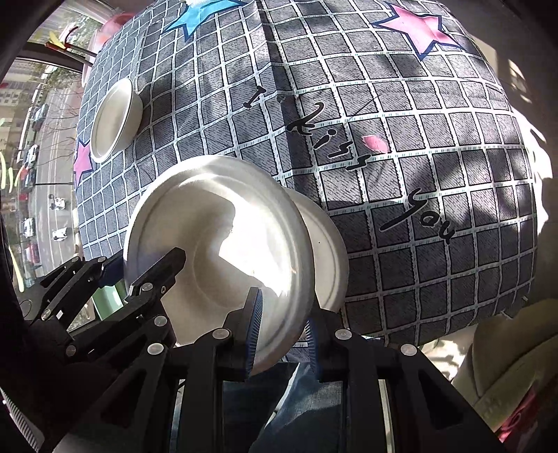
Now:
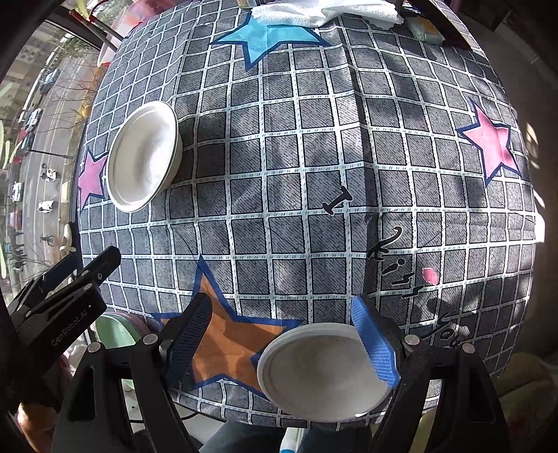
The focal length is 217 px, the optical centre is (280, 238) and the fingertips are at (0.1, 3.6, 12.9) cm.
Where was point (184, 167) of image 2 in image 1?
[144, 120]
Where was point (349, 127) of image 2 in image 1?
[259, 46]
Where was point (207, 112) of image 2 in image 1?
[159, 77]
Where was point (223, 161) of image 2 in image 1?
[170, 103]
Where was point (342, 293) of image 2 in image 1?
[275, 174]
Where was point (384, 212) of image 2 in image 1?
[301, 93]
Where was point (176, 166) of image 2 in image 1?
[138, 119]
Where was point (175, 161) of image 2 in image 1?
[134, 112]
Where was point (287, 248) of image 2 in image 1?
[219, 148]
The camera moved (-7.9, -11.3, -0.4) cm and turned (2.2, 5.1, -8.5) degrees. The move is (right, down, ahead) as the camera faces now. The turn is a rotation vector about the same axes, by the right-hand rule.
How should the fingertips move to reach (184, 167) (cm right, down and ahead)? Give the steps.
Same point in image 1: (144, 120)
Lens distortion: too large to triangulate
Depth ≈ 23.2 cm
Right of the camera ≈ -11.5 cm
Down from the camera ≈ -8.4 cm
From the fingertips = (right, down, depth) - fingertips = (-11.5, -8.4, 23.2) - (0.1, 3.6, 12.9) = (-11.6, -12.0, 10.3) cm
Between the fingers? no
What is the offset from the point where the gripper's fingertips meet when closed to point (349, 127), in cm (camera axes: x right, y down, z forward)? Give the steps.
Same point in image 1: (259, 46)
Lens distortion: too large to triangulate
Depth ≈ 19.4 cm
Right of the camera ≈ 7.1 cm
Down from the camera ≈ -11.4 cm
From the fingertips = (right, down, depth) - fingertips = (7.1, -11.4, 19.4) - (0.1, 3.6, 12.9) = (7.0, -15.0, 6.5) cm
Between the fingers? no
